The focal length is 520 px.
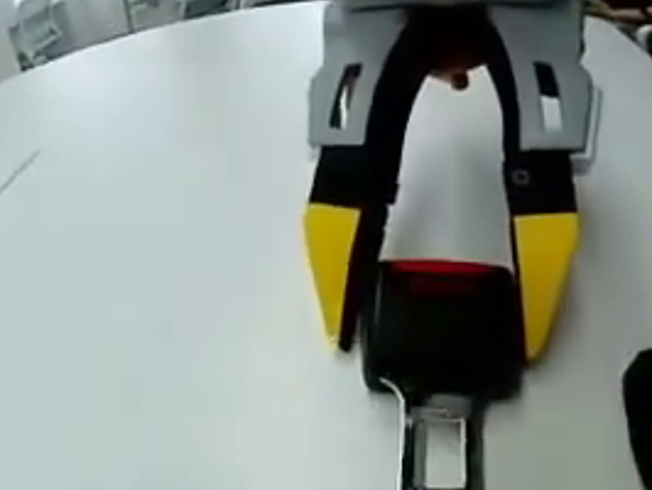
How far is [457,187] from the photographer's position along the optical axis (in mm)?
262

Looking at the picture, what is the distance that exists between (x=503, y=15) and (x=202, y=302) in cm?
16.2

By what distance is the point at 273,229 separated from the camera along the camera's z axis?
0.818 feet

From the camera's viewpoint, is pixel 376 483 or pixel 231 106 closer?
pixel 376 483

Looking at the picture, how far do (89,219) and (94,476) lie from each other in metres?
0.178

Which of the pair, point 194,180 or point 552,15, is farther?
point 194,180

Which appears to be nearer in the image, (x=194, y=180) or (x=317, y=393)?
(x=317, y=393)

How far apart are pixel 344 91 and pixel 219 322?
0.330ft

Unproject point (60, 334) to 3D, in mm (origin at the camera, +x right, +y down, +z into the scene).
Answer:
(-123, 32, 216)

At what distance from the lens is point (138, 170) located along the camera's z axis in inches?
13.02

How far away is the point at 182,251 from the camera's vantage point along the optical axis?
247 mm

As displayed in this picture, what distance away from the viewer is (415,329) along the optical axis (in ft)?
0.508

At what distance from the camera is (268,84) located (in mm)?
423

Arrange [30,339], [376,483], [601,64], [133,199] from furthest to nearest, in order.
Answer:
[601,64] > [133,199] > [30,339] > [376,483]

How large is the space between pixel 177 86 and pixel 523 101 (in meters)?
0.376

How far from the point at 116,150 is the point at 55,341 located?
7.65 inches

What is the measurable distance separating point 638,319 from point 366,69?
0.466 ft

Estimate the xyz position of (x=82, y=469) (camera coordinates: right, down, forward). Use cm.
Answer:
(-8.9, 7.1, 15.8)

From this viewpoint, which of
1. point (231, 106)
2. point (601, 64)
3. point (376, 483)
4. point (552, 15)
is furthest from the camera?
point (601, 64)

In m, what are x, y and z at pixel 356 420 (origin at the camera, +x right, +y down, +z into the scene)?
(0.010, 0.056, 0.159)

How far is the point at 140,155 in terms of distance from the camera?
0.349m

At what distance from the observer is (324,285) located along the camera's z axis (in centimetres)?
17.7

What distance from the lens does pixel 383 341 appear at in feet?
0.507
